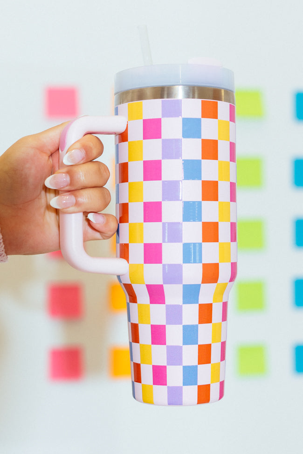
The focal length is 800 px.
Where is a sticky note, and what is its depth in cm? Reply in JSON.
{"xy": [65, 301], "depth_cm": 181.8}
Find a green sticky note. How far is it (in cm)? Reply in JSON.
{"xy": [251, 360], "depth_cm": 188.8}
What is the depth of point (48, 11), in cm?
179.7
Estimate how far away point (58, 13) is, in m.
1.800
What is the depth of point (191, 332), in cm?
115.3
